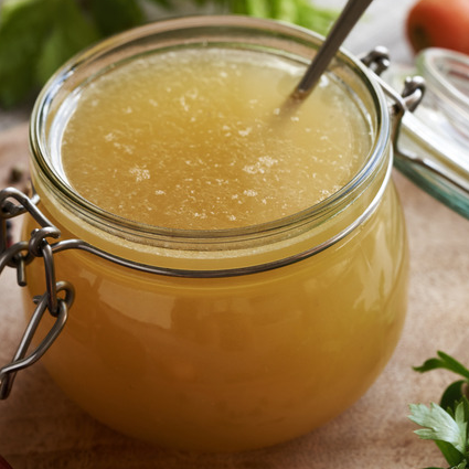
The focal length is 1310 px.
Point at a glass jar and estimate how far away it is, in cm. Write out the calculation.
Position in the image: (223, 286)
Edges: (163, 24), (263, 445)
Size in the image = √((263 − 163)² + (445 − 24)²) = 433 px
Actual size ≈ 11.7 cm
Depth = focal length × actual size ÷ size in the image = 1310 × 11.7 ÷ 433 = 35.4 cm
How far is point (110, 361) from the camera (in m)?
0.359
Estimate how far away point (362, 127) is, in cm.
37.4
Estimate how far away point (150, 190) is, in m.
0.351
